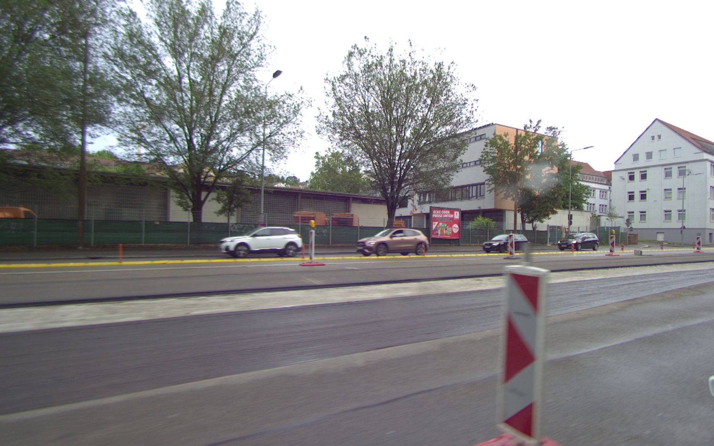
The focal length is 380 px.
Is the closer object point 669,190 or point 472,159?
point 472,159

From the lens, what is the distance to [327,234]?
2926 centimetres

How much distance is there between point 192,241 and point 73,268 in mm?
13798

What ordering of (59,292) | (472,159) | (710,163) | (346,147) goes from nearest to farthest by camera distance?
1. (59,292)
2. (346,147)
3. (472,159)
4. (710,163)

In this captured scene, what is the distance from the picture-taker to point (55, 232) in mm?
20993

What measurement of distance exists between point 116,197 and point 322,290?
29963mm

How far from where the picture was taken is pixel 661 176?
227 ft

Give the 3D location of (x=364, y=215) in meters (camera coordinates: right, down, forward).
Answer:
(0.91, -0.79, 43.52)

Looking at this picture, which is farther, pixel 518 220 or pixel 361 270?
pixel 518 220

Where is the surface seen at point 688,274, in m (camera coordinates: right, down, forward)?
(11.75, 1.76, 13.24)

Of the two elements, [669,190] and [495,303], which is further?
[669,190]

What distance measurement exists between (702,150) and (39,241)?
90925 millimetres

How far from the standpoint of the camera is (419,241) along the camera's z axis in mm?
21043

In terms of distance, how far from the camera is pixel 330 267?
11.8 m

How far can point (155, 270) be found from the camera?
10965 millimetres

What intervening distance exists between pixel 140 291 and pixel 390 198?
26.4 m

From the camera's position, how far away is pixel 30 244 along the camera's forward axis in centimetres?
2039

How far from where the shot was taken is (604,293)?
30.2 ft

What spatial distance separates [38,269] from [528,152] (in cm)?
4433

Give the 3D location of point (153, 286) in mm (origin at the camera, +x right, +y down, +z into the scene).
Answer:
(-4477, 1339, 8386)

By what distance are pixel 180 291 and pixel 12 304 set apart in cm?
263

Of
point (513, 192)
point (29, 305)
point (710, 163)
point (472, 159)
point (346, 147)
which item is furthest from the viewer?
point (710, 163)

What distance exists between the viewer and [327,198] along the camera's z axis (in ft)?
135
